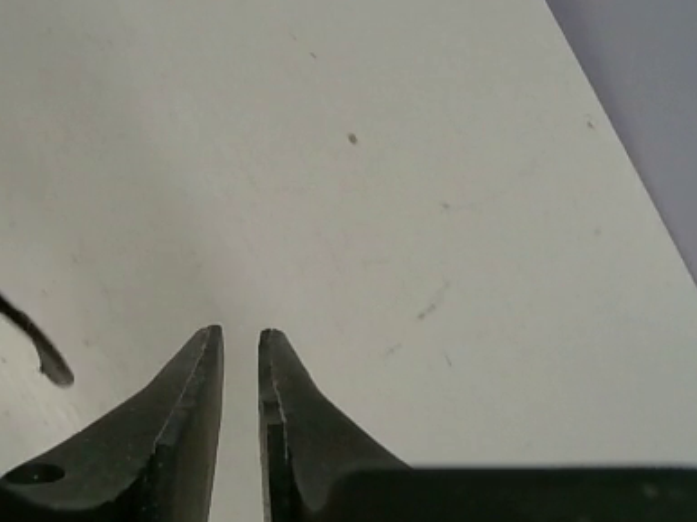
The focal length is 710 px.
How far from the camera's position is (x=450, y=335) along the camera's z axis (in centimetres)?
43.1

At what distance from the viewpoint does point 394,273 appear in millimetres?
420

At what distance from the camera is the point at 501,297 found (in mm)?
457

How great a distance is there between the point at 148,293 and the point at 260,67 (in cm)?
14.9

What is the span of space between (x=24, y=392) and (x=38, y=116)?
13.5 centimetres

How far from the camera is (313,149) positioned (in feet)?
1.348

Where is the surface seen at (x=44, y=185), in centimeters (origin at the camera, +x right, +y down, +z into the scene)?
(-14.8, -3.7, 32.9)

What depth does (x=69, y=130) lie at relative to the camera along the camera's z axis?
34.1cm

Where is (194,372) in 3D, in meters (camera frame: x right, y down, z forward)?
(-0.026, 0.018, 0.115)

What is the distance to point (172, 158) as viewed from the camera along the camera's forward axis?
0.366 m

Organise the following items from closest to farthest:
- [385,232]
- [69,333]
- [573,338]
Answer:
[69,333] < [385,232] < [573,338]

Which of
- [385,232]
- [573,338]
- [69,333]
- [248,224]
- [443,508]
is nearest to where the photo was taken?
[443,508]

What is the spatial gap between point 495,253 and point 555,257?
0.051m

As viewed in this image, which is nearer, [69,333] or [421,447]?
[69,333]

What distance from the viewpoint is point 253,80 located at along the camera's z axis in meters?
0.401

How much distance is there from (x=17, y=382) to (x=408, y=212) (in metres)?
0.242

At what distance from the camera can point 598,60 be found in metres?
0.539

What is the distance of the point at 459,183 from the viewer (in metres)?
0.460

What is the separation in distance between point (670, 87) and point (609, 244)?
0.115 metres

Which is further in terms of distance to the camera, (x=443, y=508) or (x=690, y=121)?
(x=690, y=121)

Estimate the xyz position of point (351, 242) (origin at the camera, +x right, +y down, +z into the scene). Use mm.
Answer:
(1, -10, 410)

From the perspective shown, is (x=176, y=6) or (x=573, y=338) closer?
(x=176, y=6)

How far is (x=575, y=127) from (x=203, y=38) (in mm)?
279
